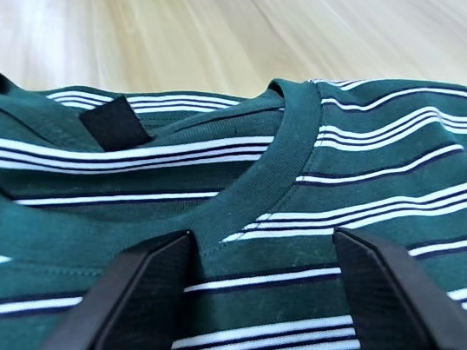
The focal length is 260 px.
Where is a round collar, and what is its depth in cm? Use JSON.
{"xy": [273, 171], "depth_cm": 11.5}
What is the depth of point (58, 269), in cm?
9.5
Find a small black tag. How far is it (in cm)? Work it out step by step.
Position in the image: (116, 121)
Edges: (96, 139), (135, 114)
Span in pixels = sqrt((135 - 96)^2 + (139 - 114)^2) = 46 px
True span: about 1.9 cm
Distance from the camera = focal length * true span / span in pixels = 260 * 1.9 / 46 = 10.7 cm
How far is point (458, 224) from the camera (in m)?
0.116
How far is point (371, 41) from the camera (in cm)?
22.5
